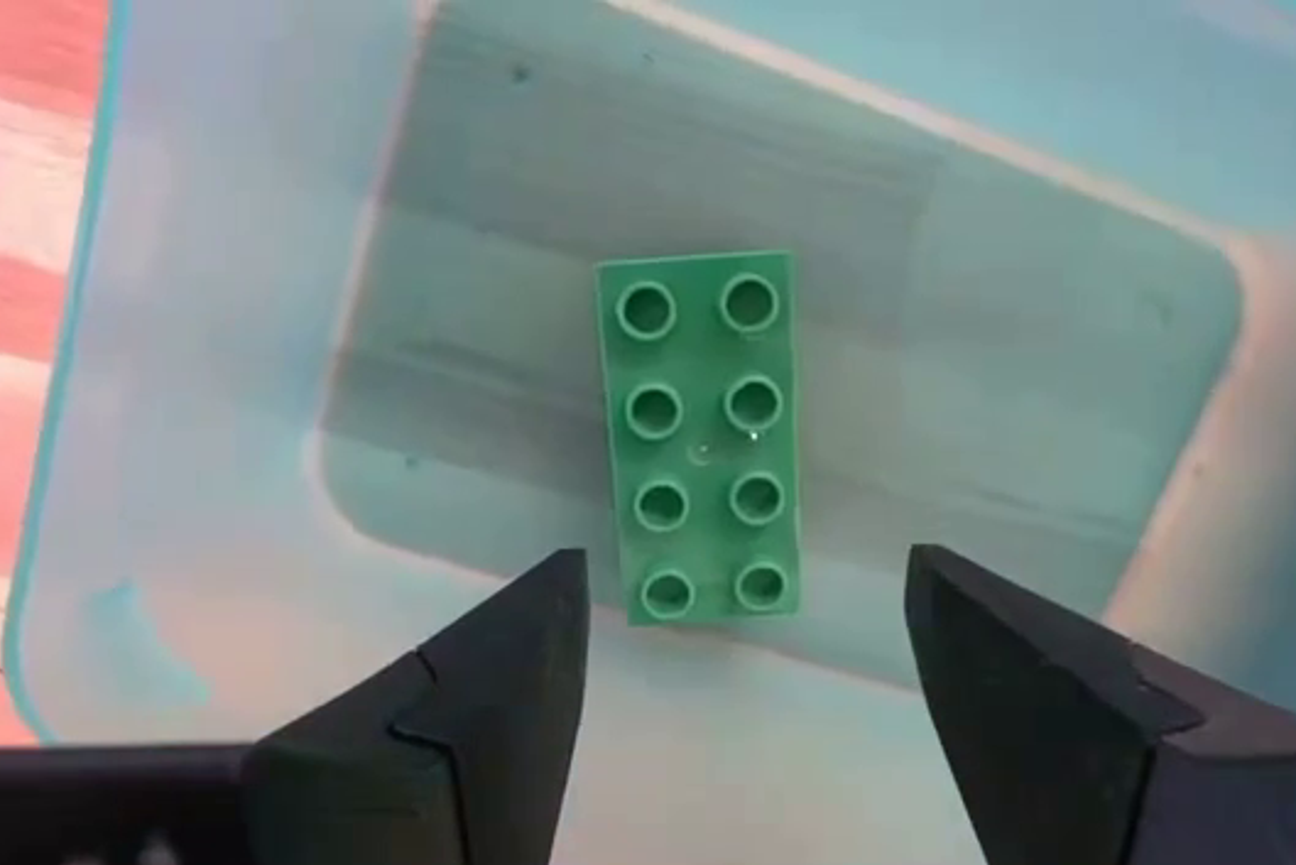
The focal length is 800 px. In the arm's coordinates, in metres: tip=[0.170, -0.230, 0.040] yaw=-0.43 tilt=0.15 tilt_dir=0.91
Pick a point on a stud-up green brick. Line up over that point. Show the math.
Stud-up green brick: pixel (696, 309)
Going straight down, the gripper lands at: (736, 517)
Error right in the image ≈ -0.007 m
Error up in the image ≈ 0.035 m
Image right, in the arm's axes = (cos(yaw), sin(yaw)) = (cos(-0.43), sin(-0.43)) = (0.909, -0.417)
Image up, in the arm's axes = (-sin(yaw), cos(yaw)) = (0.417, 0.909)
Move = error right * image right + error up * image up = -0.007 * (0.909, -0.417) + 0.035 * (0.417, 0.909) = (0.008, 0.035) m
Goal = tip + move = (0.170, -0.230) + (0.008, 0.035) = (0.178, -0.195) m
Distance to move = sqrt(0.008^2 + 0.035^2) = 0.036 m
Lined up before moving (within 0.02 m)? 0.036 >= 0.02, so no
